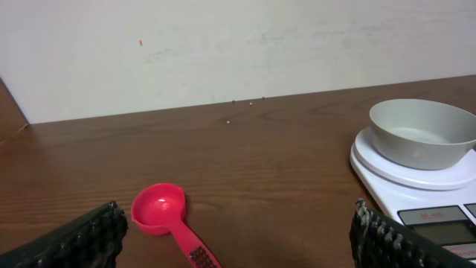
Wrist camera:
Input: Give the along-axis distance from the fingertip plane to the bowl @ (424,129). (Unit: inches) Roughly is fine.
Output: roughly 9 in
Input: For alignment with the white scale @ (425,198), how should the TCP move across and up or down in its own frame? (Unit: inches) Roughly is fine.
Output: right 8 in, down 4 in
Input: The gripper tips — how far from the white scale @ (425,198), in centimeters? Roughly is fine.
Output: roughly 28 cm
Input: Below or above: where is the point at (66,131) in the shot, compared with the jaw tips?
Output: above
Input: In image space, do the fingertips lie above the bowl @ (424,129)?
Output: no
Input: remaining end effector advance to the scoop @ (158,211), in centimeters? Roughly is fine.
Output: roughly 17 cm
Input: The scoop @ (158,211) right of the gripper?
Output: no
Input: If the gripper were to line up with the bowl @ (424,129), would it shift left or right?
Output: right
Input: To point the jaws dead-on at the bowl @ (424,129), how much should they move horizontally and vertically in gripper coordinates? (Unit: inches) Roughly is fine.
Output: right 10 in, down 3 in
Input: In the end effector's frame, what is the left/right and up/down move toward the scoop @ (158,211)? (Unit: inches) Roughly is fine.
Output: left 4 in, down 6 in
